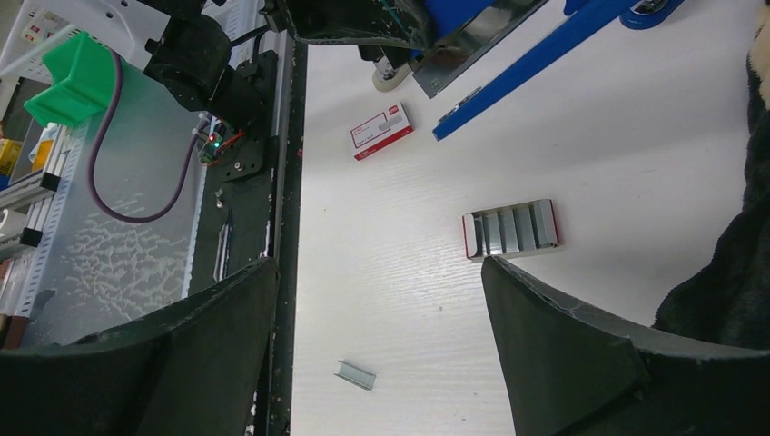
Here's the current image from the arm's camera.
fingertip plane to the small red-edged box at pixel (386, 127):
0.250m
